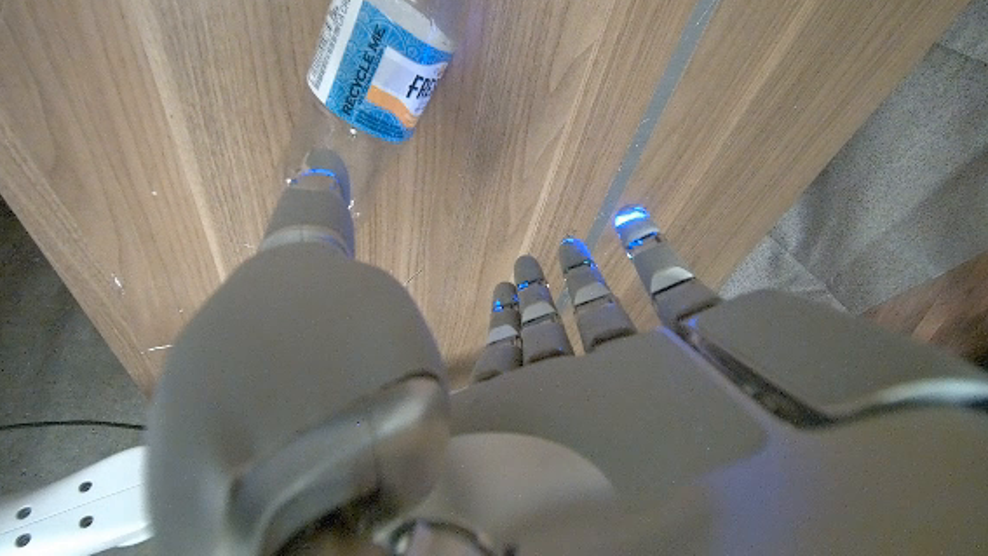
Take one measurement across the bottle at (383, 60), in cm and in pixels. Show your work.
Actual size ≈ 6.3 cm
Edges: (319, 39), (440, 79)
Size in pixels = √((440 − 319)² + (79 − 39)²) = 127 px
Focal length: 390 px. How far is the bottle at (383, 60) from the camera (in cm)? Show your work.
Distance from the camera = focal length × actual size ÷ size in pixels = 390 × 6.3 ÷ 127 = 19.3 cm
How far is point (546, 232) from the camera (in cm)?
39.1
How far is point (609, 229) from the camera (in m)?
0.411
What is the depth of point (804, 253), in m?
0.474
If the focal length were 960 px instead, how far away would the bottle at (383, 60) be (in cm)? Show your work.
Distance from the camera = focal length × actual size ÷ size in pixels = 960 × 6.3 ÷ 127 = 47.6 cm
